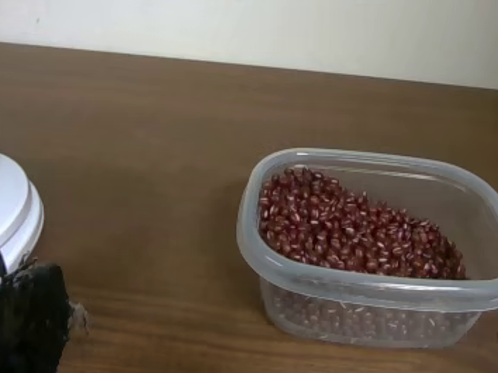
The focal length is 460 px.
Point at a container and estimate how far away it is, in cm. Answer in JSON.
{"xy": [335, 306], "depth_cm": 24.4}
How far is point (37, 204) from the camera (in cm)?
31.5
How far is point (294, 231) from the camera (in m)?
0.261
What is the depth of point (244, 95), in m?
0.547
